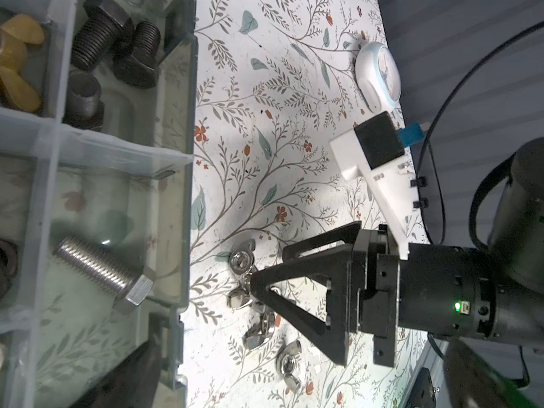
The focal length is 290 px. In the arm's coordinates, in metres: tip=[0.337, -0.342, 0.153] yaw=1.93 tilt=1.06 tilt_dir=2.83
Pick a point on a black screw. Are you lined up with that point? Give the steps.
Black screw: pixel (135, 64)
Going straight down, the gripper lands at: (169, 330)
Gap right in the picture ~ -0.034 m
Gap up in the picture ~ 0.144 m
Picture right, in the arm's axes = (cos(yaw), sin(yaw)) = (cos(1.93), sin(1.93)) = (-0.352, 0.936)
Picture up, in the arm's axes = (-sin(yaw), cos(yaw)) = (-0.936, -0.352)
Move = gap right * picture right + gap up * picture up = -0.034 * (-0.352, 0.936) + 0.144 * (-0.936, -0.352) = (-0.123, -0.083) m
New position = tip + move = (0.337, -0.342) + (-0.123, -0.083) = (0.214, -0.425) m
Distance to move = sqrt((-0.123)**2 + (-0.083)**2) = 0.148 m
Lined up (within 0.02 m)? 0.148 >= 0.02, so no
